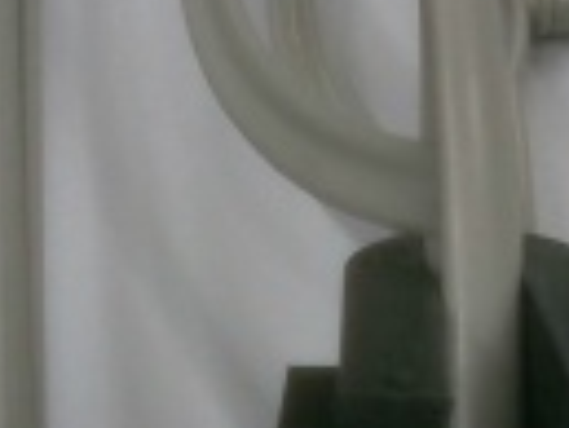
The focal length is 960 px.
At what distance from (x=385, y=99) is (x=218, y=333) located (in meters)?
0.06

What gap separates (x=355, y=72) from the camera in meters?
0.19

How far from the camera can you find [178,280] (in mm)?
179

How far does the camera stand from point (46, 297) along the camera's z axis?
181 millimetres

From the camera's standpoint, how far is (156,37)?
0.20 metres

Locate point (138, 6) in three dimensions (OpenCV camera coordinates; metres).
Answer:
(-0.030, -0.043, 0.204)

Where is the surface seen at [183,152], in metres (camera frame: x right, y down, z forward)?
(-0.019, -0.012, 0.190)

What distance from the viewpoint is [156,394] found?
0.562 feet

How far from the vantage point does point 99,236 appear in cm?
18.5

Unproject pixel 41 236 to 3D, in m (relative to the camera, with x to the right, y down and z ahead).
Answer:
(-0.045, 0.004, 0.186)

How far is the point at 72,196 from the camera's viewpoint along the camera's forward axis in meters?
0.19

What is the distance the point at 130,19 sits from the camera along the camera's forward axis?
20.3 cm

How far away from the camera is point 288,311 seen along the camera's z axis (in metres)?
0.17
